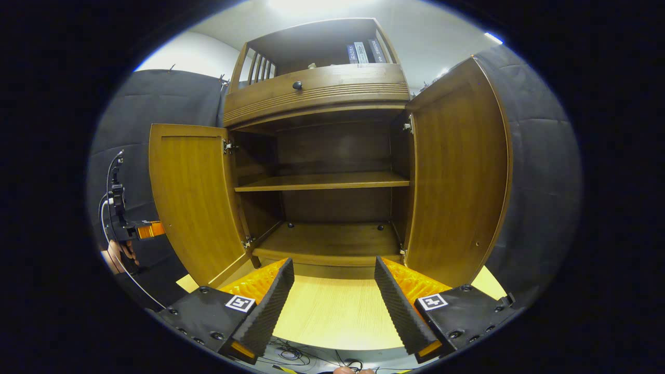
How far is the point at (399, 307) to the point at (335, 122) (cm)? Leave out the unit.
Answer:
68.6
How far is the point at (228, 238) to the point at (383, 210) (cm)? Leave out the unit.
Answer:
64.3
How far is the point at (336, 79) to the point at (253, 117) (cm)? Leave out the unit.
Answer:
25.2
Quick one: depth of the point at (399, 307) (cm)? Leave out the unit.
Answer:
7.2
